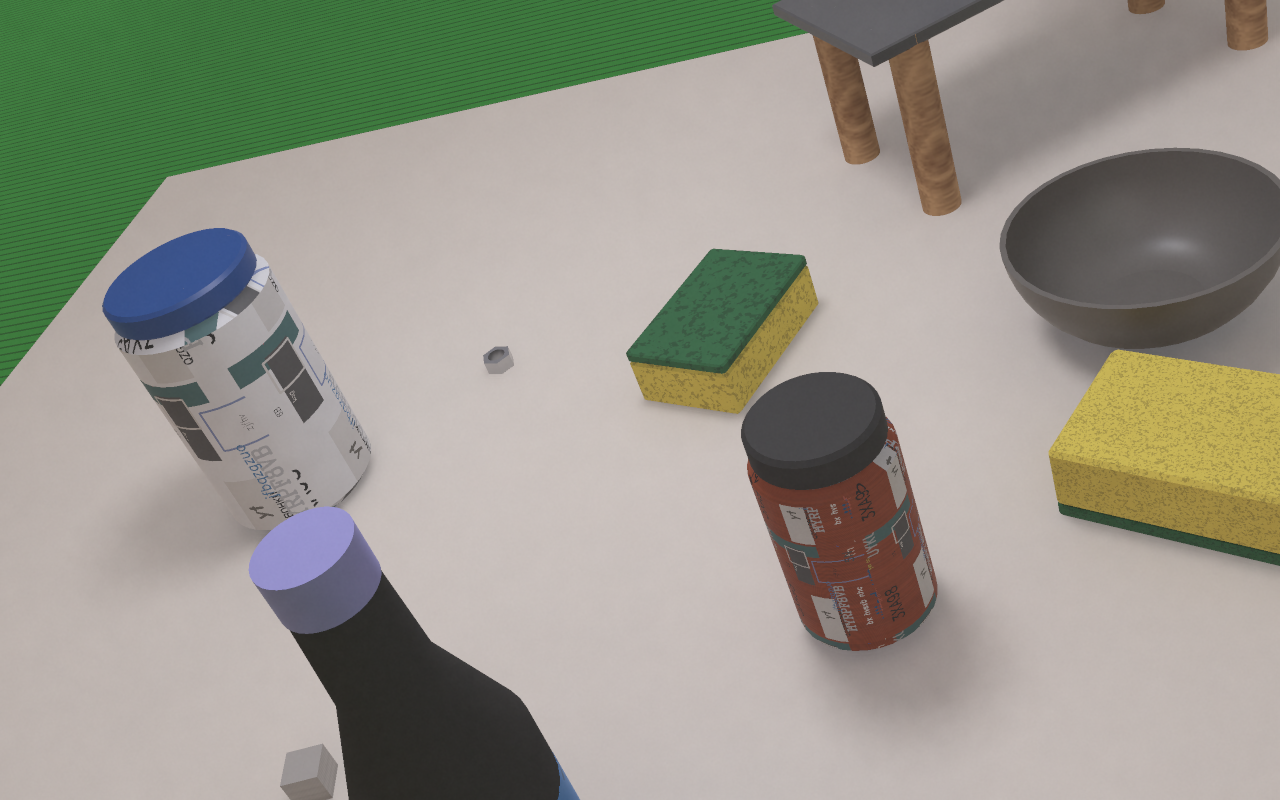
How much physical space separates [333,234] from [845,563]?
62.4 cm

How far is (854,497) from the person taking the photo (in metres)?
0.520

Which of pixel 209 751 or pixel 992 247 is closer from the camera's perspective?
pixel 209 751

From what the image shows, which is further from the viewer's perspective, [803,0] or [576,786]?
[803,0]

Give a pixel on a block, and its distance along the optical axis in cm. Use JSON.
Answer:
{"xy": [309, 774], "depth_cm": 60.2}

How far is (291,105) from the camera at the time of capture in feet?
11.753

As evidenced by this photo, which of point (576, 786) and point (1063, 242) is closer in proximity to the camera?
point (576, 786)

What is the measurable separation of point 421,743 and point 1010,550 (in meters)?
0.305

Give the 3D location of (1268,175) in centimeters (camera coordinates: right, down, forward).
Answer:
(29.7, -10.6, 65.5)

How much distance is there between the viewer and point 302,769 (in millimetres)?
605

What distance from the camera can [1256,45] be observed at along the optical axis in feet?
2.750

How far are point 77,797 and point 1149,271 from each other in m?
0.587

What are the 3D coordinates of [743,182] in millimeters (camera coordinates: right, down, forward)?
(68, -143, 910)

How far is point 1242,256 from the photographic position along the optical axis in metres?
0.673

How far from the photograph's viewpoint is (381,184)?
108.8 centimetres

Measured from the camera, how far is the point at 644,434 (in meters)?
0.737

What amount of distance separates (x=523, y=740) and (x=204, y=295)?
0.365 m

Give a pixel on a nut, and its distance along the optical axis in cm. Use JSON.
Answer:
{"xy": [498, 360], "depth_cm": 82.2}

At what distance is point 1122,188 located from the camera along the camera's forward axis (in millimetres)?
713
